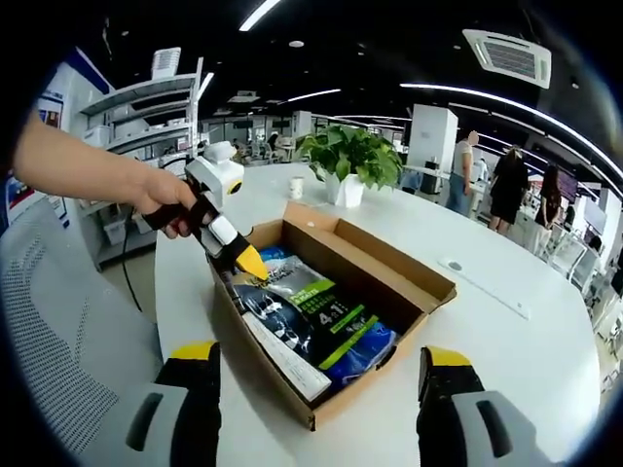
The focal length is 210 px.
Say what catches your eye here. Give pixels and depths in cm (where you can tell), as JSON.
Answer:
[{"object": "white bench", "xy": [506, 359]}, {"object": "open brown cardboard shoe box", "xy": [409, 277], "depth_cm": 35.4}]

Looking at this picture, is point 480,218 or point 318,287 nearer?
point 318,287

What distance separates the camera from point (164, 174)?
193mm

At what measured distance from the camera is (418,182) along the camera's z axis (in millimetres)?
3737

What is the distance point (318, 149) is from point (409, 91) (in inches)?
199.52

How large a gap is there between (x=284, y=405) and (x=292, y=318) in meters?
0.103

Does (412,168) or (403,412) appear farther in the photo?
(412,168)

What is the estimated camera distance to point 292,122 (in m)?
5.595

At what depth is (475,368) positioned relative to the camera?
20.1 centimetres

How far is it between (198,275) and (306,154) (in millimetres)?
543

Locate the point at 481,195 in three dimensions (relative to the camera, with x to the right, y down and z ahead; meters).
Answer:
(2.368, -0.814, 2.238)

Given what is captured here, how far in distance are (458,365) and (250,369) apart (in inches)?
8.88

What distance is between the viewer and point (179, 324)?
24.9cm

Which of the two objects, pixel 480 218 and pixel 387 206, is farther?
pixel 480 218

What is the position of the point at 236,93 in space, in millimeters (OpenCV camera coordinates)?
(-2278, -4310, 4082)

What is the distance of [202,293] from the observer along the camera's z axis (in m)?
0.316

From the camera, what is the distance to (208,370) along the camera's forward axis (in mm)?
72

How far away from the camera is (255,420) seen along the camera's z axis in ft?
0.505
